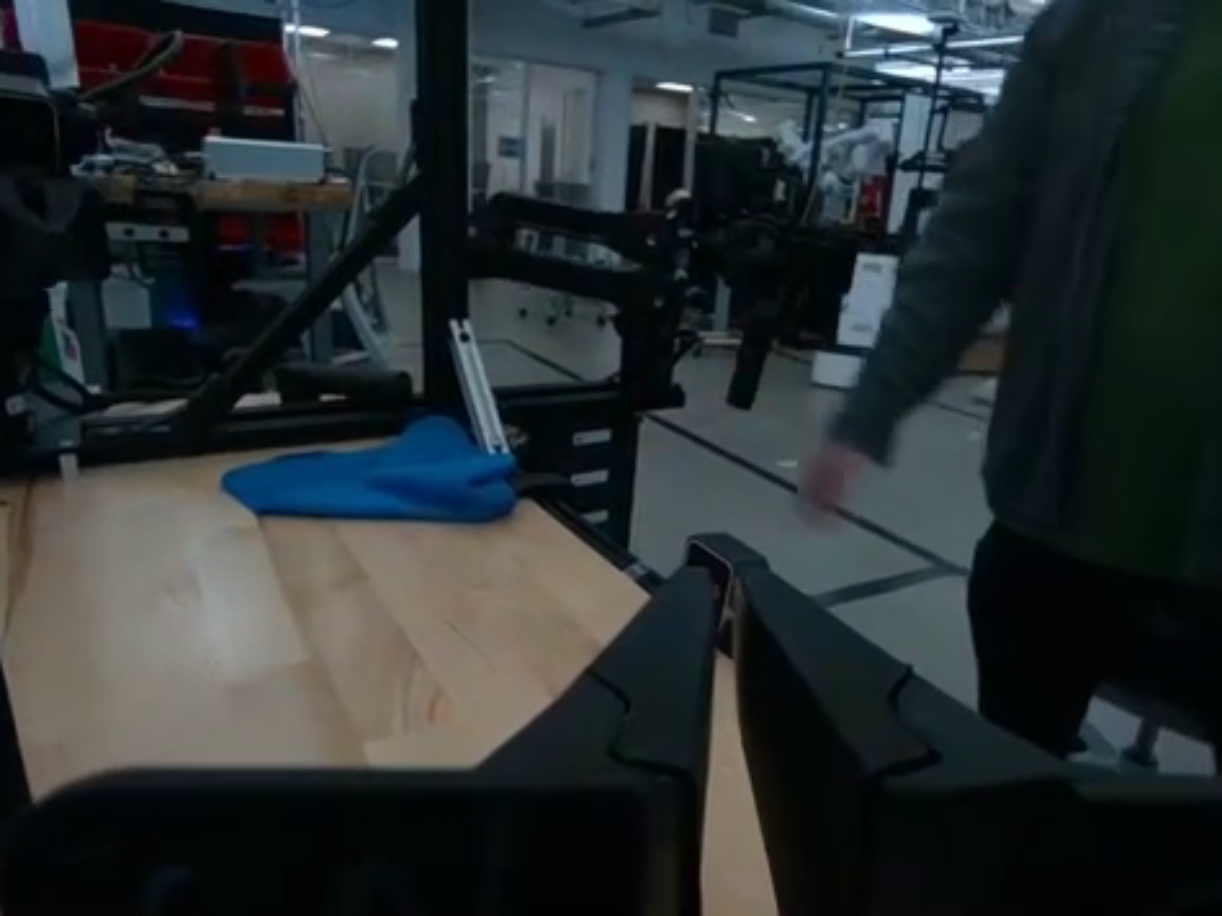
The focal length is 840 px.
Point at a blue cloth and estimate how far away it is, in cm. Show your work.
Location: (428, 477)
Edge pixels: (235, 469), (515, 469)
Span in pixels = 515 - 235 = 280 px
Real span ≈ 22.2 cm
Distance = focal length · real span / span in pixels = 840 · 22.2 / 280 = 66.6 cm
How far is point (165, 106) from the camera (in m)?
3.171
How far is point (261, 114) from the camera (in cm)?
353.0
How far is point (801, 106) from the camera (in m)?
4.876
